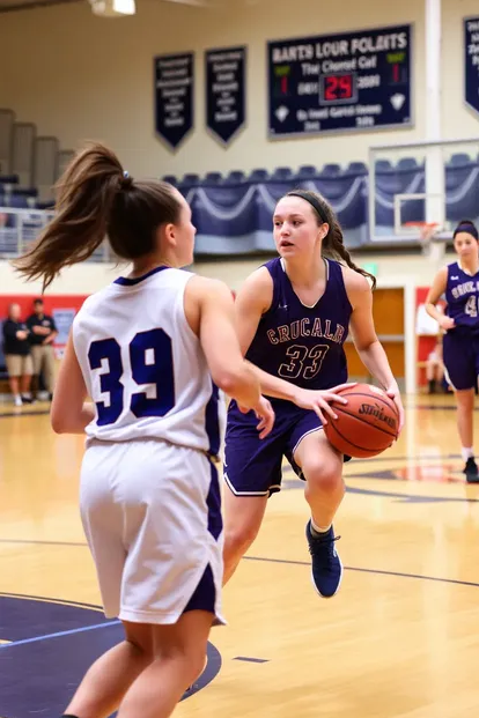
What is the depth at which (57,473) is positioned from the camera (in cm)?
1061

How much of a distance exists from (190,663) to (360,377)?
18755mm

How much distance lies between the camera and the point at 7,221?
19970 millimetres

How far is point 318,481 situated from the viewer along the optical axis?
173 inches

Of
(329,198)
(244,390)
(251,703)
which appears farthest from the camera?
(329,198)

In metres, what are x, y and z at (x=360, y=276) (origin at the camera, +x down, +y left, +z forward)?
(-0.30, -0.45, 4.70)

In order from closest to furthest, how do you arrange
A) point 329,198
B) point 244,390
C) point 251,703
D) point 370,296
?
point 244,390
point 251,703
point 370,296
point 329,198

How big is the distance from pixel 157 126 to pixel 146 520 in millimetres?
22392

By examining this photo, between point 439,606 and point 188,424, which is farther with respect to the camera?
point 439,606

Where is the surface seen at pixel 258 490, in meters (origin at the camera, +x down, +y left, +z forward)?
(0.48, -0.07, 4.57)

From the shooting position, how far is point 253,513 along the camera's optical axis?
4.52 meters

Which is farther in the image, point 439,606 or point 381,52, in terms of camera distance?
point 381,52

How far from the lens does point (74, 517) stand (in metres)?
8.09

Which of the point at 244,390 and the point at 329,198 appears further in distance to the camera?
the point at 329,198

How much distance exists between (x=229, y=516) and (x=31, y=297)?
53.0 feet

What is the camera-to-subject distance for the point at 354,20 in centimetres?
2233

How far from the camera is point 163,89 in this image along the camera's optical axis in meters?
24.5

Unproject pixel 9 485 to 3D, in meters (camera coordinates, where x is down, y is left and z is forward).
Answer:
(0.98, 1.78, 9.80)

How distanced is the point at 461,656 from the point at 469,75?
1797 cm

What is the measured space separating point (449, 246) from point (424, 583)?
14.9 meters

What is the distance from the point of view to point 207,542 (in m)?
2.86

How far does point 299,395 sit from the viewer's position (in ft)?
13.9

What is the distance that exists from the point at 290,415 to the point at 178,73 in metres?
20.5
